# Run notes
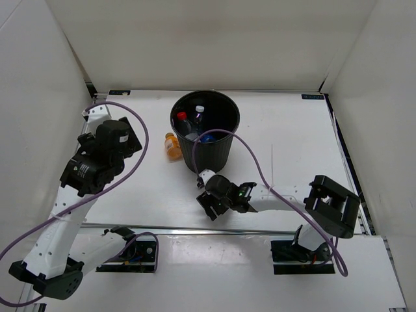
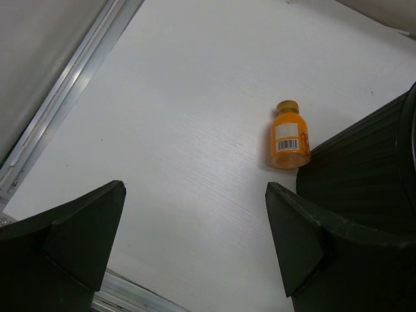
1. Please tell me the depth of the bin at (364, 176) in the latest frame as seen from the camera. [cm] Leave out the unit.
27.7
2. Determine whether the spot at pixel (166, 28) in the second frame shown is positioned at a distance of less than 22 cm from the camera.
no
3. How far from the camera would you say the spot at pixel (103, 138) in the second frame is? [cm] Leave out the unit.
45.3
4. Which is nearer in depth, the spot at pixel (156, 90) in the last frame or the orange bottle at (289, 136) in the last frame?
orange bottle at (289, 136) in the last frame
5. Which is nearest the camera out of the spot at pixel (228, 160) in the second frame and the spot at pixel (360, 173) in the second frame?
spot at pixel (360, 173) in the second frame
